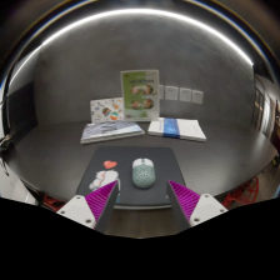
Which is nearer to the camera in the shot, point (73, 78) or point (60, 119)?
point (73, 78)

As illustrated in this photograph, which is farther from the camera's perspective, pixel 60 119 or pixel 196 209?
pixel 60 119

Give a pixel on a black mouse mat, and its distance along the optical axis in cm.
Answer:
[169,169], 30.9 cm

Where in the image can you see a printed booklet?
(110, 130)

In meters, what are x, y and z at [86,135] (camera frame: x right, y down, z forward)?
(-0.247, -0.019, 0.466)

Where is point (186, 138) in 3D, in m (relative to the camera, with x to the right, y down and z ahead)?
(0.216, -0.007, 0.476)

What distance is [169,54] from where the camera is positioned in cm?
50.2

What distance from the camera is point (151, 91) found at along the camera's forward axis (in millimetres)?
556

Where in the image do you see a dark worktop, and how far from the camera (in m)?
(225, 156), 0.354 m

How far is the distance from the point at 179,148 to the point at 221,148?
23.8 centimetres

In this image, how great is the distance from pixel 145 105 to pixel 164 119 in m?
0.14

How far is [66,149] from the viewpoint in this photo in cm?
38.6

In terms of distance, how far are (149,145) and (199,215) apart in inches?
14.54

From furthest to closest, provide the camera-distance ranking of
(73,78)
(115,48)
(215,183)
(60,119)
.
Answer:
(60,119) > (73,78) > (115,48) > (215,183)

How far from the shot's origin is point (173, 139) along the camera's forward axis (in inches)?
18.84

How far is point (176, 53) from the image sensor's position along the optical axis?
494 mm

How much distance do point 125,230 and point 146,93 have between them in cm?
114.9

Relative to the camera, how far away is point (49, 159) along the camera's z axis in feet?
1.02

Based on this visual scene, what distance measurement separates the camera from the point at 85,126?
568mm

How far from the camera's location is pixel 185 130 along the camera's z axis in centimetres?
51.6
